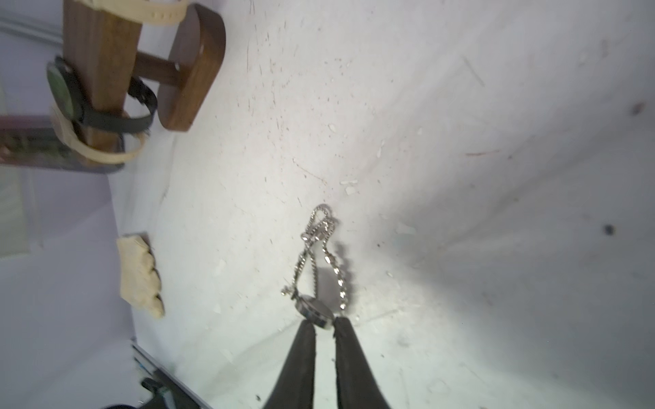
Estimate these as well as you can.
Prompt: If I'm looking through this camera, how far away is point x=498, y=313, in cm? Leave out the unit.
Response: 9.4

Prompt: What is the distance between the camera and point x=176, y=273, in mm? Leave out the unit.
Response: 322

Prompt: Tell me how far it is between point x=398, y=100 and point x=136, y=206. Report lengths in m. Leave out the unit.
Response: 0.496

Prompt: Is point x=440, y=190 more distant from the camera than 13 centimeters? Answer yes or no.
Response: No

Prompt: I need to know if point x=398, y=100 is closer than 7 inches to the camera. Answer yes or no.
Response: Yes

